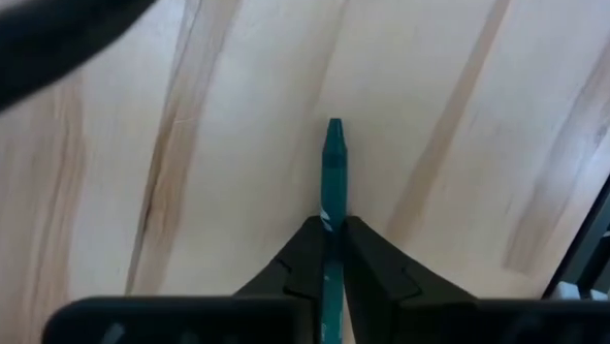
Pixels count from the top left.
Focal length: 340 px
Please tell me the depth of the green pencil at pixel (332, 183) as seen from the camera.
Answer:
roughly 9.7cm
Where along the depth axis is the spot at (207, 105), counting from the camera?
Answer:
roughly 9.8cm
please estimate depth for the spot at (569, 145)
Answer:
roughly 9.8cm
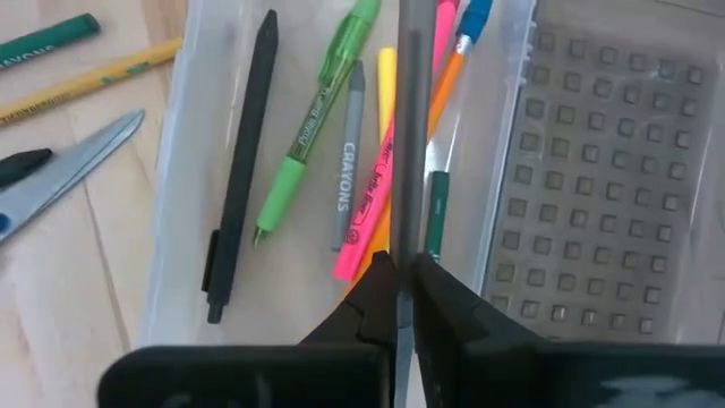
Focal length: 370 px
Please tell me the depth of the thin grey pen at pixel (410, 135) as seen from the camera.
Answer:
roughly 9.2cm
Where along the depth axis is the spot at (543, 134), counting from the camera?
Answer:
roughly 18.6cm
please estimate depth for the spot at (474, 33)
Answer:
roughly 16.9cm
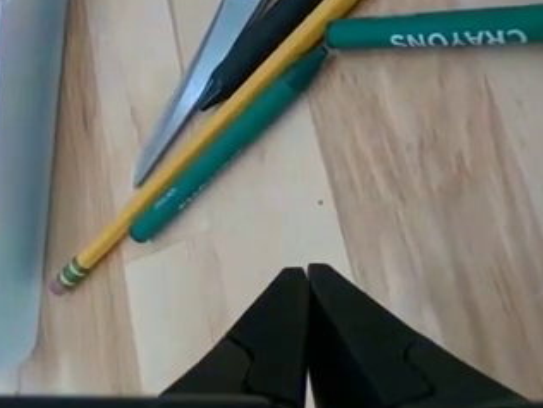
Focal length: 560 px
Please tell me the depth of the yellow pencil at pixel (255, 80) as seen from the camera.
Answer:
roughly 16.3cm
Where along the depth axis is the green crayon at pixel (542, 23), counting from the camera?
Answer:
roughly 11.7cm
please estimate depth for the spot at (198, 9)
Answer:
roughly 18.8cm
